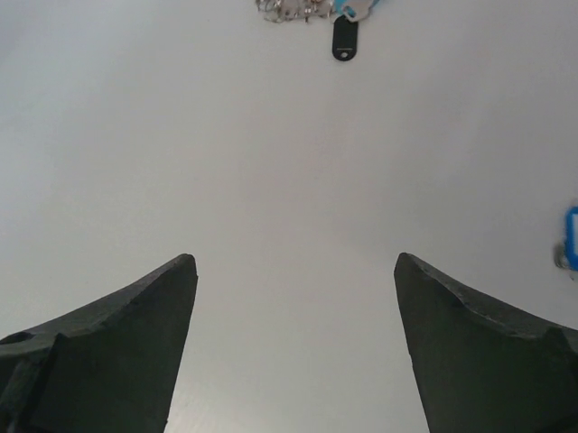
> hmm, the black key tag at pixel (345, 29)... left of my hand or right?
right
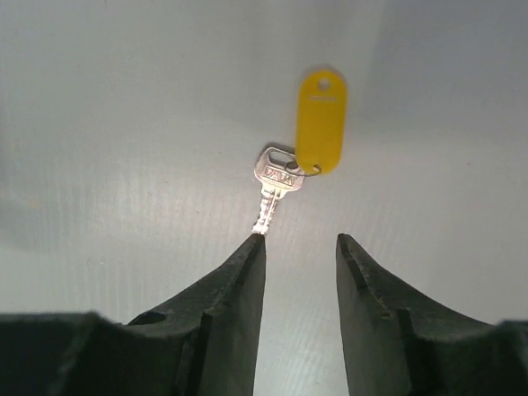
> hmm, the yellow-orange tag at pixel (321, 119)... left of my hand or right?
right
